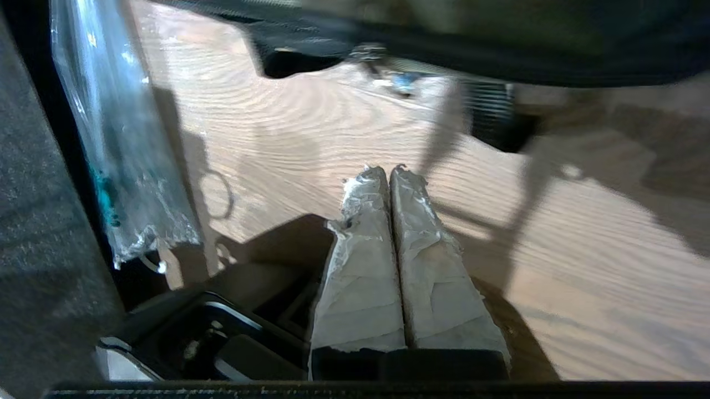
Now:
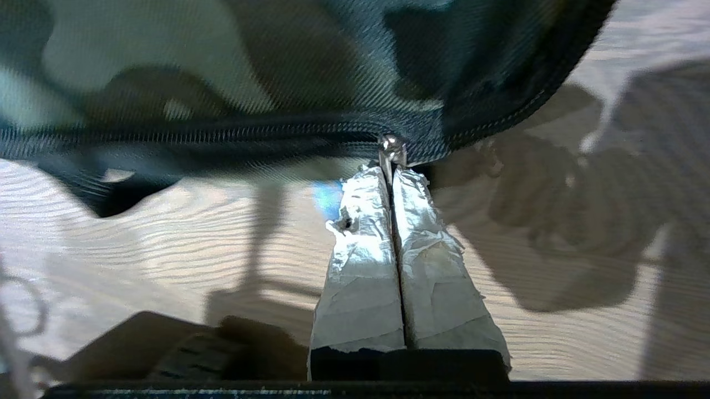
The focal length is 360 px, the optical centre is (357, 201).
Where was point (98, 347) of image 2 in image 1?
[268, 237]
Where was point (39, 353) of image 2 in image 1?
[224, 234]
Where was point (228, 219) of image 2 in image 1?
[402, 140]
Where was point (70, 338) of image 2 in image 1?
[248, 226]
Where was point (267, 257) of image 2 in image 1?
[434, 180]
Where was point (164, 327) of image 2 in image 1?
[325, 229]
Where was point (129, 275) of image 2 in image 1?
[303, 181]
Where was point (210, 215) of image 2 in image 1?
[386, 134]
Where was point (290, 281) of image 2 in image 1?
[450, 204]
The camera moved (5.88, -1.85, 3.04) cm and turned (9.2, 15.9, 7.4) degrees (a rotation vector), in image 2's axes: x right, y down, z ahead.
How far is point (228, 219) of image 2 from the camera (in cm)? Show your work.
Match in image 1: (402, 140)
Lens distortion: small
Without the rotation = (402, 140) rotated by (-9.2, -15.9, -7.4) degrees = (297, 200)
Parallax in x = 297 - 228 = 69 px
Pixels from centre = 297 - 357 = -60 px
Depth = (focal length * move right - pixels from centre * move ahead) / parallax = (360 * 5.88 - (-60) * 3.04) / 69 = (2116.8 - (-182.4)) / 69 = 2299.2 / 69 = 33.3 cm
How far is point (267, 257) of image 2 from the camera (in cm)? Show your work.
Match in image 1: (434, 180)
Lens distortion: small
Without the rotation = (434, 180) rotated by (-9.2, -15.9, -7.4) degrees = (333, 235)
Parallax in x = 333 - 267 = 66 px
Pixels from centre = 333 - 357 = -24 px
Depth = (focal length * move right - pixels from centre * move ahead) / parallax = (360 * 5.88 - (-24) * 3.04) / 66 = (2116.8 - (-72.96)) / 66 = 2189.76 / 66 = 33.2 cm
